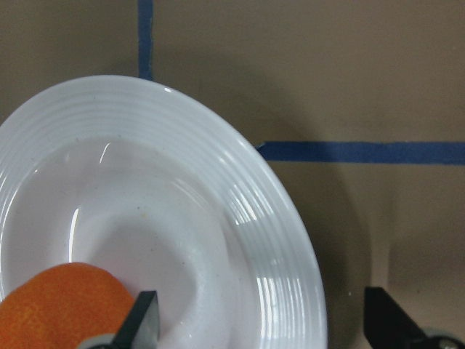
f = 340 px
Q: In the image from the wrist camera, what shift lines the gripper up on the orange in cm? Reply in plain English.
A: The offset is 8.7 centimeters to the left and 0.1 centimeters down.
Q: How far do the fingertips need to slide left or right to match up with the round plate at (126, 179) in cm? Reply in plain English.
A: Probably 7.1 centimeters to the left.
